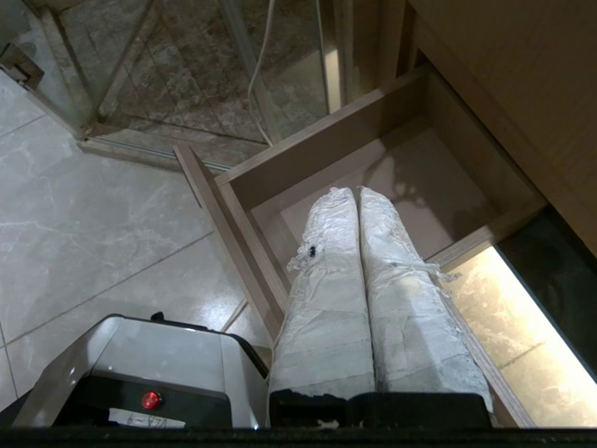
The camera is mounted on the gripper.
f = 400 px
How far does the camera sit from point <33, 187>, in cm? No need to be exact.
Roughly 112 cm from the viewpoint.
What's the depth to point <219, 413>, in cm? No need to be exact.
Somewhere near 63 cm.
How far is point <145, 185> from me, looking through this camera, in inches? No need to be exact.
It's about 42 in away.
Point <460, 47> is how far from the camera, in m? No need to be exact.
Estimated at 0.47 m.
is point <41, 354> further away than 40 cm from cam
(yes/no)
yes
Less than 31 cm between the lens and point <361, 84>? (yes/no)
no
